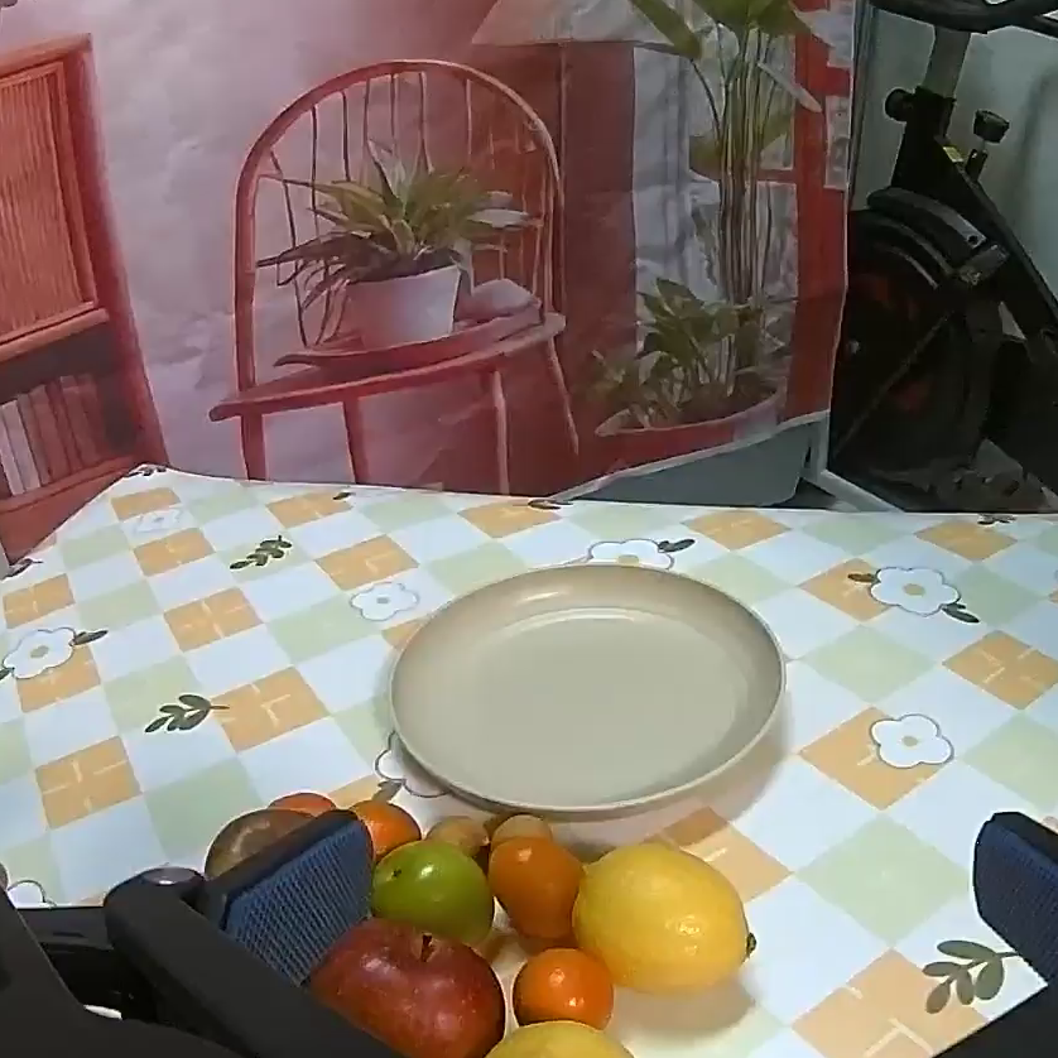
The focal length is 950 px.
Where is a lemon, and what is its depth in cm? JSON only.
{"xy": [663, 918], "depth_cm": 31.4}
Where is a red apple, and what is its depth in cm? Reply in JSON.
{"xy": [413, 994], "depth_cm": 27.3}
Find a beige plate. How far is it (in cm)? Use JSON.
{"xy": [587, 691], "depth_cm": 48.3}
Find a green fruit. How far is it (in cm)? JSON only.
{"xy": [432, 886], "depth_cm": 32.8}
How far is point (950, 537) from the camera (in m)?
0.624
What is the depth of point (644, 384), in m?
1.294
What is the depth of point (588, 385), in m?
1.239
